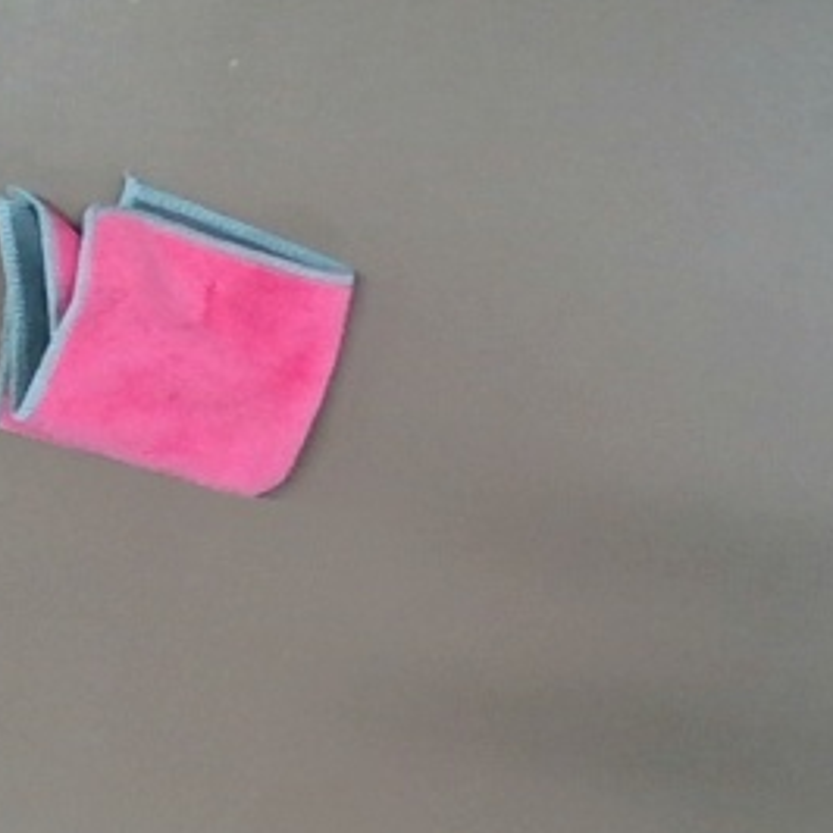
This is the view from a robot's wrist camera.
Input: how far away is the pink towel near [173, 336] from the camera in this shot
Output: 54 cm
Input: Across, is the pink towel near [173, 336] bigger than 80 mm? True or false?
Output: true
